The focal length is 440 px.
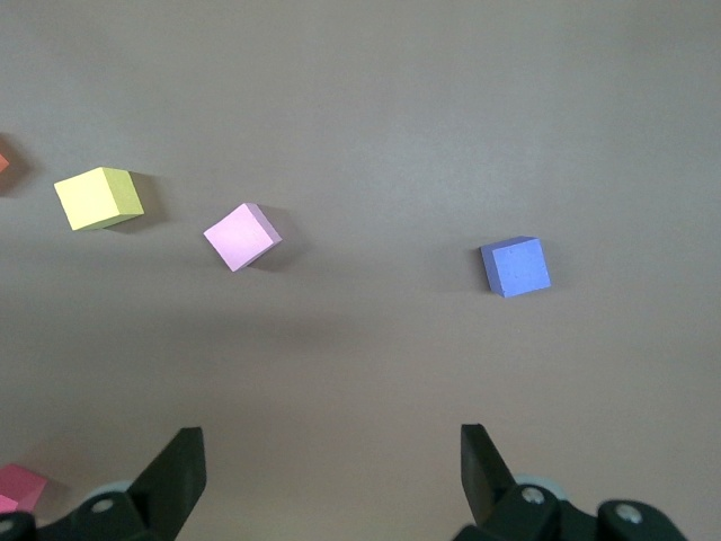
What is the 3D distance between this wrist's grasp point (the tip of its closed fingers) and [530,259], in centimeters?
42.2

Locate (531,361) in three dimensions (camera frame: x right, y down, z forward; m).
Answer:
(0.232, 0.123, 0.600)

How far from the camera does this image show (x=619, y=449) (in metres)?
0.61

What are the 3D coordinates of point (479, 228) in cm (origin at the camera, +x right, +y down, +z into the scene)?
(15.3, -5.8, 57.7)

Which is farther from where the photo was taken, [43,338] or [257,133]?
[43,338]

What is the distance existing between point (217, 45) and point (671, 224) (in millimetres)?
635

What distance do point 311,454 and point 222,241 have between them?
32.9 centimetres

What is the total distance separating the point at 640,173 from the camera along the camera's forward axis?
1.846ft

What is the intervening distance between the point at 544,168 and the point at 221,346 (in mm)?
496

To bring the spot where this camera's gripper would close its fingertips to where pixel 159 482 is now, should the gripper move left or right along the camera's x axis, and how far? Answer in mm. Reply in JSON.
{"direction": "left", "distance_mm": 43}

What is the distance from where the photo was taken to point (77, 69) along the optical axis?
1.827 ft

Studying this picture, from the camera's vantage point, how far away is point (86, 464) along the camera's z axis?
0.63 m

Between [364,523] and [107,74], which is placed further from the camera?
[364,523]

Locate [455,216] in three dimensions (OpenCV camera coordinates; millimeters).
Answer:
(122, -73, 575)

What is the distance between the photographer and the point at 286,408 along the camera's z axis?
2.016ft

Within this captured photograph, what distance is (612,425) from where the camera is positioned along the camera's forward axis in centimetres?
61.0

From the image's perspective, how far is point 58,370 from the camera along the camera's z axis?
61.2 cm

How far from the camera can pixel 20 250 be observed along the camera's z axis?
1.935ft

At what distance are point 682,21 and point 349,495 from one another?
0.77 m

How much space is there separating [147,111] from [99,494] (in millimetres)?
570

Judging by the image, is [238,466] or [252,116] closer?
[252,116]

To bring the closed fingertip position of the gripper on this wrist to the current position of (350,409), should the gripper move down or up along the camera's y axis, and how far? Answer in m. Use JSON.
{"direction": "down", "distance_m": 0.134}

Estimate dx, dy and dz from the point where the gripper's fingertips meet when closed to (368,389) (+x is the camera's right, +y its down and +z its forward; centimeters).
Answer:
(1.9, 10.4, 44.5)

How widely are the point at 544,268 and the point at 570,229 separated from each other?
0.308 feet

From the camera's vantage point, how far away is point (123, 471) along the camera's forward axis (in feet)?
2.07
